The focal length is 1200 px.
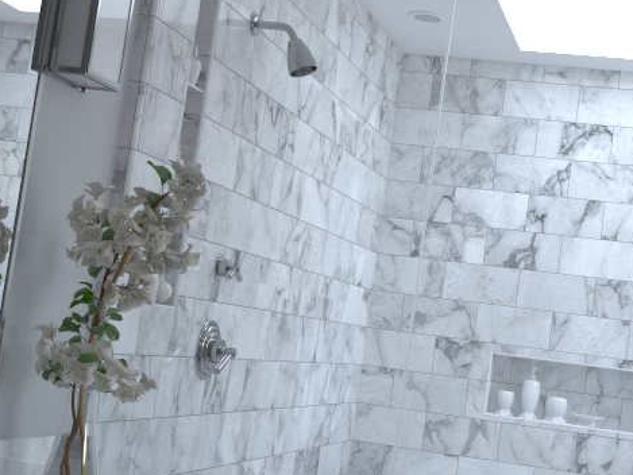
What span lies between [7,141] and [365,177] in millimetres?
5072

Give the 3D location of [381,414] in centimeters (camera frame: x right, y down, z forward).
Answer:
(37, 102, 687)

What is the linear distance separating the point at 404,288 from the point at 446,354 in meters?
0.53

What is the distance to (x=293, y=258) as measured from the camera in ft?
21.6

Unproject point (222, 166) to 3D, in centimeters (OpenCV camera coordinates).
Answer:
(-49, -37, 641)

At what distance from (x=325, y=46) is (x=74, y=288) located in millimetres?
4765

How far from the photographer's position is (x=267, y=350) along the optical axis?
244 inches

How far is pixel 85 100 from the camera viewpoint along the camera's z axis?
8.98 ft

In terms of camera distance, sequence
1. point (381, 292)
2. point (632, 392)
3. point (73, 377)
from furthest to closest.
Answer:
point (381, 292) > point (632, 392) > point (73, 377)

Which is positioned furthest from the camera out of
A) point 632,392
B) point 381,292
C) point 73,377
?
point 381,292

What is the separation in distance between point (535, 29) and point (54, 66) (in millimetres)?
5638

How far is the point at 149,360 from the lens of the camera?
5681 mm

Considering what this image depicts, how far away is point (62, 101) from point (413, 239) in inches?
192

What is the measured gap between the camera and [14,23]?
2389 mm

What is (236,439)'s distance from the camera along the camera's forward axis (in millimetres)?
5868

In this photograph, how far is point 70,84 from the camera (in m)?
2.66

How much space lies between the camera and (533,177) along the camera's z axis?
7360 millimetres

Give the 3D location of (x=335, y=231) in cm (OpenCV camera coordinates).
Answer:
(11, -3, 698)

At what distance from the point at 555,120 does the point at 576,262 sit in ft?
3.47

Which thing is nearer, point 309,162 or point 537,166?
point 309,162

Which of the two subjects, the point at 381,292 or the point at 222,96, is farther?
the point at 381,292

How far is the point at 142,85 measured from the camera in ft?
9.54

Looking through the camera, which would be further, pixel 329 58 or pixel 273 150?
pixel 329 58
